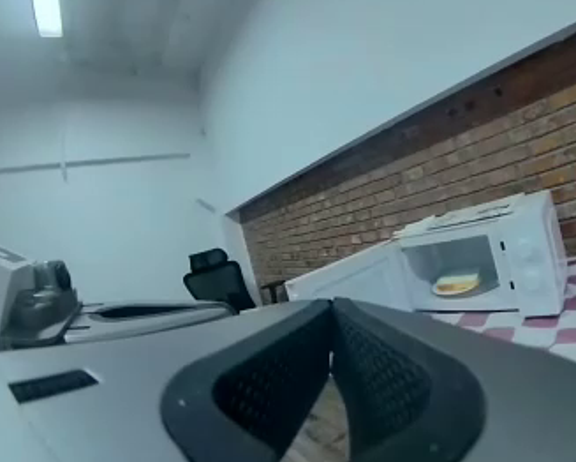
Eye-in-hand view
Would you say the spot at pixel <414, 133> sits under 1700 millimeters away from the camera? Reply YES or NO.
YES.
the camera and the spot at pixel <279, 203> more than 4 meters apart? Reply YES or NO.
NO.
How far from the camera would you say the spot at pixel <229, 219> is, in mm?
Approximately 2795 millimeters.
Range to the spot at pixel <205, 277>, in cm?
Approximately 223.8 centimeters.
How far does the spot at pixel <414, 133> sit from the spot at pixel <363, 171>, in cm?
Approximately 34.9 centimeters.
